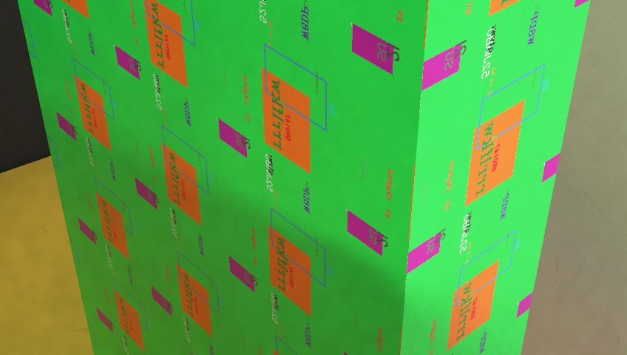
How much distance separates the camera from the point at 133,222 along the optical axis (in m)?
0.348

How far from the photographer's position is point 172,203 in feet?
1.031

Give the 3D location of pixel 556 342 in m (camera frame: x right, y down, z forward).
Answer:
(0.157, 0.107, 0.633)

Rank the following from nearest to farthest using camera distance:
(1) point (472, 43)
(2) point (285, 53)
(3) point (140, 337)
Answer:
(1) point (472, 43) → (2) point (285, 53) → (3) point (140, 337)

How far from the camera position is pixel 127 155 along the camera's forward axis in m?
0.326

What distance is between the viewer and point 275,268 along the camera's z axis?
27.9 centimetres

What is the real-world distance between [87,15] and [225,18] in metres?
0.078

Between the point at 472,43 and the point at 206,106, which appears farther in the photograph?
the point at 206,106

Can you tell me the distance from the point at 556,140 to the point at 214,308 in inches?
5.22

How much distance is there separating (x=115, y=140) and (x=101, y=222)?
0.182ft

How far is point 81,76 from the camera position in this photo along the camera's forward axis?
12.85 inches

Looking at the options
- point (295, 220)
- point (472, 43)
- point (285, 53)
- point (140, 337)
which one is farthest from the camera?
point (140, 337)

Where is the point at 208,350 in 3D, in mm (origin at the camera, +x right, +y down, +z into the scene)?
(-37, 61, 345)

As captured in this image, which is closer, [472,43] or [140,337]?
[472,43]

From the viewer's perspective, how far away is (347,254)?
0.804 ft

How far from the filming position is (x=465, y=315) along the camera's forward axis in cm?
26.2

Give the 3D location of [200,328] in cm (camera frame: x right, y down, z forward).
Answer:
(-4.0, 5.3, 34.2)

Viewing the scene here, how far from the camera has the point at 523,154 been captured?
9.46 inches

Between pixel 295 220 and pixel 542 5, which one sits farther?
pixel 295 220

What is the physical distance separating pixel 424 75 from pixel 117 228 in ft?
0.645

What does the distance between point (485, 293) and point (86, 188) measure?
0.560ft

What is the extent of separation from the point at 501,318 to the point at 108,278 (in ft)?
0.586

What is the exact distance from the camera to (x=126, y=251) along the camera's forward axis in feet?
1.198
